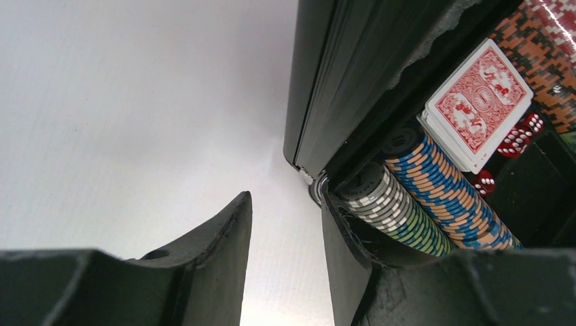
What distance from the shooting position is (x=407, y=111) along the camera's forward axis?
214 millimetres

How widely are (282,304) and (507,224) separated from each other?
21.2 cm

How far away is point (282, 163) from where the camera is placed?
0.755 ft

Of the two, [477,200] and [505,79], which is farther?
[505,79]

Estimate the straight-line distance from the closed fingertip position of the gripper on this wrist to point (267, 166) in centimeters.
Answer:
8.1

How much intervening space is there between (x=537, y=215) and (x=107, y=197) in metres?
0.367

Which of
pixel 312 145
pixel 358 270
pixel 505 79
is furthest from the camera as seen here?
pixel 505 79

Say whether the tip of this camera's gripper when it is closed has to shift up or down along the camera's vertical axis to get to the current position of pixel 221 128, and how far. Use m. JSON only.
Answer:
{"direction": "up", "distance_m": 0.045}

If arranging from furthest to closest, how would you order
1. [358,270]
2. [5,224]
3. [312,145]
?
1. [5,224]
2. [312,145]
3. [358,270]

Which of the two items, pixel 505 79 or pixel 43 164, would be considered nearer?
pixel 43 164

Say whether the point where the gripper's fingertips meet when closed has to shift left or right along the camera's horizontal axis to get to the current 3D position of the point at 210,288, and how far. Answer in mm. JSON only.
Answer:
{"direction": "left", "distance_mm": 17}

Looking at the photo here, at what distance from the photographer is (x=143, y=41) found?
0.694ft

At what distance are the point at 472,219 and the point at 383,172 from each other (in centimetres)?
7.8

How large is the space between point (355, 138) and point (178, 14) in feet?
0.528

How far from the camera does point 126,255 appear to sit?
0.665 feet

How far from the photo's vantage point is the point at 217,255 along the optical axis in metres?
0.075

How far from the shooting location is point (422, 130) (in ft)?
0.705

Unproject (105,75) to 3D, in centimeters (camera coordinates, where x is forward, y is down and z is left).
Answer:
(20.5, -6.3, 13.0)

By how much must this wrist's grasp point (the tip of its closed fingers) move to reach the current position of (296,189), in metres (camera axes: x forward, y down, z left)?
(0.082, 0.003, -0.007)

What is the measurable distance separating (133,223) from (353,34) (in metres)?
0.195

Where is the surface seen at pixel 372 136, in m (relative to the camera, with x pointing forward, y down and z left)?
(0.207, -0.019, -0.059)

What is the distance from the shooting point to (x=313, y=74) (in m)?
0.105

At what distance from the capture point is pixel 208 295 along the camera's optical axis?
67 mm

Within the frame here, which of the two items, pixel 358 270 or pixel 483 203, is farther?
pixel 483 203

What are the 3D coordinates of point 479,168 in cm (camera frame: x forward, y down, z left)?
(23.8, 0.3, -15.6)

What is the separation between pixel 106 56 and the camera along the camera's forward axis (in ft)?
0.674

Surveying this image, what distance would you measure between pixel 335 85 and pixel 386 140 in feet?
0.380
